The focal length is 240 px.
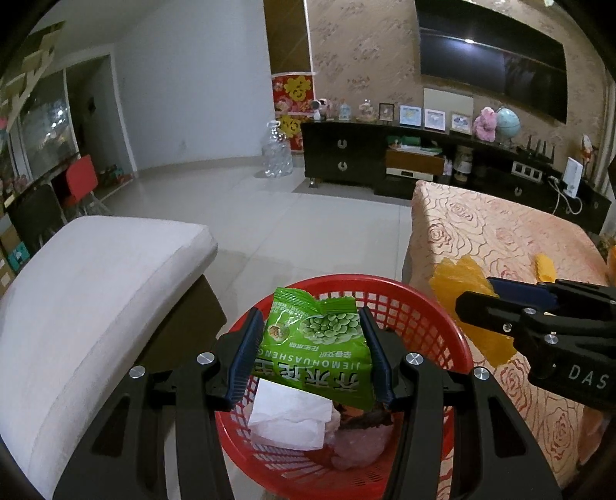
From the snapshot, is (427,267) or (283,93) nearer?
(427,267)

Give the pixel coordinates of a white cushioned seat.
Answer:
[96,288]

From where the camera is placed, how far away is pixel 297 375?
0.315 feet

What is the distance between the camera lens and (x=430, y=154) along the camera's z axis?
1.16 m

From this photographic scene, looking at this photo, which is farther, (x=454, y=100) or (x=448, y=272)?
(x=454, y=100)

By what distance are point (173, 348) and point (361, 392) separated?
43.5cm

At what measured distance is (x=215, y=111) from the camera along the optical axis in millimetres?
1804

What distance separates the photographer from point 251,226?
1.21 metres

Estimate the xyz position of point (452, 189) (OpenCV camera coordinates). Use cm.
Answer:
(39.1, -18.1, 54.1)

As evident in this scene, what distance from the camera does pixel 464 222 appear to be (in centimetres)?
41.5

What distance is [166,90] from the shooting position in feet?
5.72

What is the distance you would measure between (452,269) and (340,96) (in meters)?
1.76

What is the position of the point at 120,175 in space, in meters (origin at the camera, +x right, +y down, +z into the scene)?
(-2.870, -1.226, 2.653)

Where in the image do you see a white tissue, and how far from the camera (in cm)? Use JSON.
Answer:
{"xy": [288, 419], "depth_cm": 14.3}

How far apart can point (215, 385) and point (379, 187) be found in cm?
144.8

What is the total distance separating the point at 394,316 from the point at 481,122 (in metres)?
1.38

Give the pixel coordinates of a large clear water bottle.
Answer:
[275, 153]

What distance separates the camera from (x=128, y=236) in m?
0.41

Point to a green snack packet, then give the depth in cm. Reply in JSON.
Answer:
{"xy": [327, 345], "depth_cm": 10.1}

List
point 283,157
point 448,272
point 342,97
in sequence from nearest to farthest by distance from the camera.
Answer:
point 448,272 < point 342,97 < point 283,157

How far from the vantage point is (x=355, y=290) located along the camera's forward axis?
0.786 ft

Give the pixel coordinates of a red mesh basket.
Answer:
[389, 286]

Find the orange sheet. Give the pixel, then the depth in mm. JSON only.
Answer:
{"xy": [458, 284], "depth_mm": 120}
